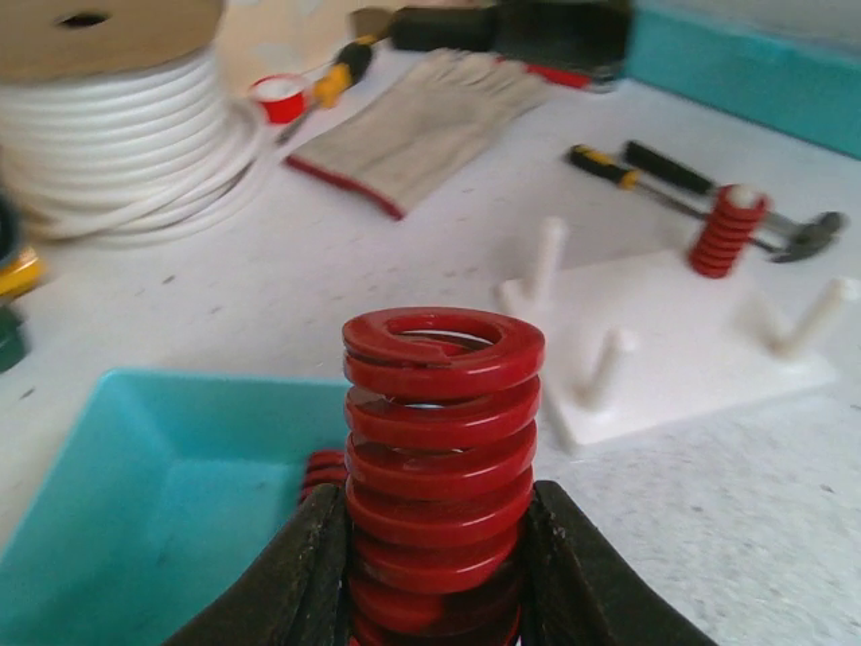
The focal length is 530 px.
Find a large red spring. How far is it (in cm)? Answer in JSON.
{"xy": [444, 396], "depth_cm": 7.4}
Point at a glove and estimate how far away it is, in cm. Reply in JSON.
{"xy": [452, 104], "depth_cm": 46.9}
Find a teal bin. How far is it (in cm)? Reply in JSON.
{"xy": [790, 86], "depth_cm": 44.7}
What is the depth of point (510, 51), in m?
0.56
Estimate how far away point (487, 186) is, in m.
0.43
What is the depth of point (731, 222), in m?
0.31
